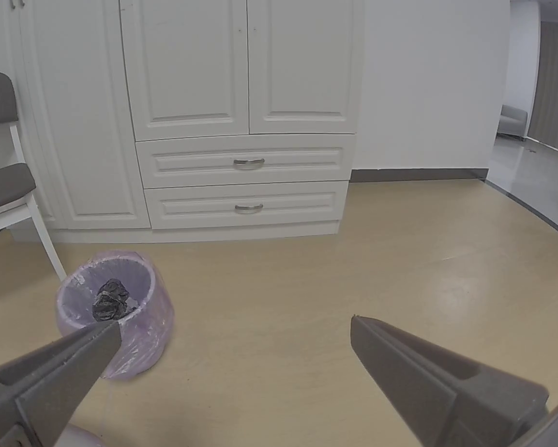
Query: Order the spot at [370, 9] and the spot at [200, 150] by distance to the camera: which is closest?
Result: The spot at [200, 150]
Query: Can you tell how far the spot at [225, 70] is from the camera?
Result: About 68.5 centimeters
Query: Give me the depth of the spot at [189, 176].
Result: About 84.7 centimeters
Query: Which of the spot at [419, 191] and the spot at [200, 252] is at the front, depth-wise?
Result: The spot at [200, 252]
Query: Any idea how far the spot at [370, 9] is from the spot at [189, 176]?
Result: About 132.4 centimeters
